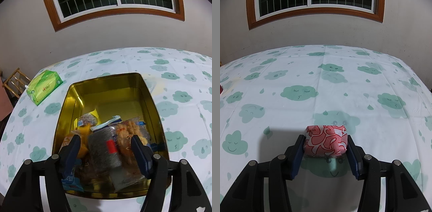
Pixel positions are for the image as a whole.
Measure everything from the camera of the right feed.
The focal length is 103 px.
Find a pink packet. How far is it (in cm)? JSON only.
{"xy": [325, 140], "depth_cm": 10.0}
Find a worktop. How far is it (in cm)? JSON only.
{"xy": [325, 86], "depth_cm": 19.6}
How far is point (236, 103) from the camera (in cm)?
17.0
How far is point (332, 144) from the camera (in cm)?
9.7
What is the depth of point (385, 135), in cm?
12.8
